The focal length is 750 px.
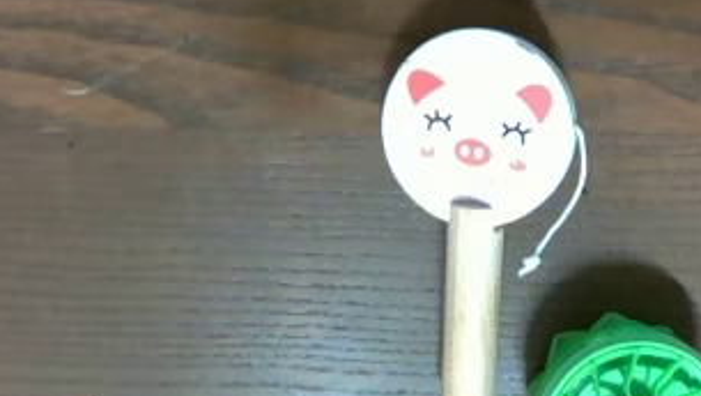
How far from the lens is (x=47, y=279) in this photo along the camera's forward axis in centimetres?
22.5

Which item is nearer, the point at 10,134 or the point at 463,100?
the point at 463,100

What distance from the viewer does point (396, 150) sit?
0.639 feet

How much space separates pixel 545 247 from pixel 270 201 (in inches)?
3.08

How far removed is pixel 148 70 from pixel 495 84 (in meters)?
0.095

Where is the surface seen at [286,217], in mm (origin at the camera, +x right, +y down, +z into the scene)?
(-17, 5, 213)

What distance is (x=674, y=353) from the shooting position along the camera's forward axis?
180 millimetres

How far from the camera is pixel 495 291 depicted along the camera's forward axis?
0.635 ft

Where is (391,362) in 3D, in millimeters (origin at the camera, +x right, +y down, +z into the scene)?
(12, 47, 216)

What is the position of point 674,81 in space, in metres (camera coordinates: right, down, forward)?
(0.089, -0.032, 0.194)

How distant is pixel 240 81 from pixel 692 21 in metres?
0.125

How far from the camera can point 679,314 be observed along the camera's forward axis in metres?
0.204

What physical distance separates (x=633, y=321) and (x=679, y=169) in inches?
1.75

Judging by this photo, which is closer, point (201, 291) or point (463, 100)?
point (463, 100)

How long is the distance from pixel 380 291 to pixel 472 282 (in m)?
0.032

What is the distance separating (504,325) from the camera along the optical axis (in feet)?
0.691

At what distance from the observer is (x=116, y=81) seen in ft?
0.700

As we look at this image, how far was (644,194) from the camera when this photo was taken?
0.200 m

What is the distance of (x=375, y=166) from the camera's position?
208 millimetres

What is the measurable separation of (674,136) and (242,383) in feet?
0.464
